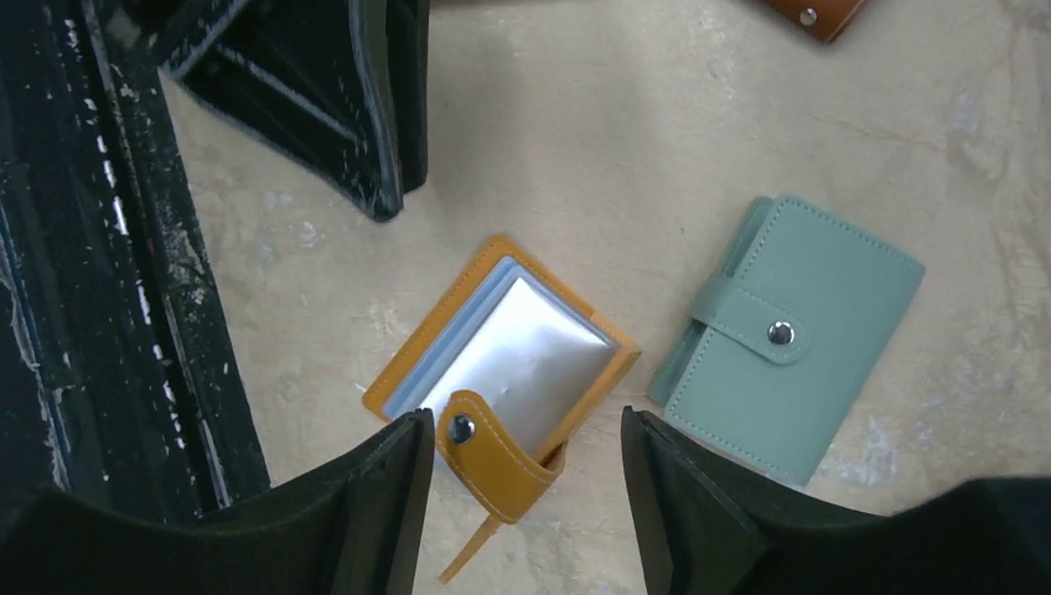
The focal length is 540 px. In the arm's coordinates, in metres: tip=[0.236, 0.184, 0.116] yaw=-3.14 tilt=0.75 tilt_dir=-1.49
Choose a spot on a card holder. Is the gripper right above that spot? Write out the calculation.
Card holder: at (516, 358)
Spot straight below the gripper: (541, 388)
Gap right in the picture ≈ -0.011 m
Gap up in the picture ≈ 0.013 m
Picture right, in the arm's axes = (cos(yaw), sin(yaw)) = (cos(-3.14), sin(-3.14)) = (-1.000, -0.002)
Picture up, in the arm's axes = (-sin(yaw), cos(yaw)) = (0.002, -1.000)
Move = gap right × picture right + gap up × picture up = -0.011 × (-1.000, -0.002) + 0.013 × (0.002, -1.000) = (0.011, -0.013) m
New position = tip + move = (0.236, 0.184) + (0.011, -0.013) = (0.247, 0.171) m
Distance to move = √(0.011² + (-0.013)²) = 0.017 m
Lined up (within 0.02 m)? 0.017 < 0.02, so yes
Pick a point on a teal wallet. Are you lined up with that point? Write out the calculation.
Teal wallet: at (801, 304)
Spot straight below the gripper: (541, 388)
Gap right in the picture ≈ 0.106 m
Gap up in the picture ≈ 0.037 m
Picture right, in the arm's axes = (cos(yaw), sin(yaw)) = (cos(-3.14), sin(-3.14)) = (-1.000, -0.002)
Picture up, in the arm's axes = (-sin(yaw), cos(yaw)) = (0.002, -1.000)
Move = gap right × picture right + gap up × picture up = 0.106 × (-1.000, -0.002) + 0.037 × (0.002, -1.000) = (-0.106, -0.037) m
New position = tip + move = (0.236, 0.184) + (-0.106, -0.037) = (0.130, 0.147) m
Distance to move = √((-0.106)² + (-0.037)²) = 0.112 m
Lined up (within 0.02 m)? 0.112 ≥ 0.02, so no
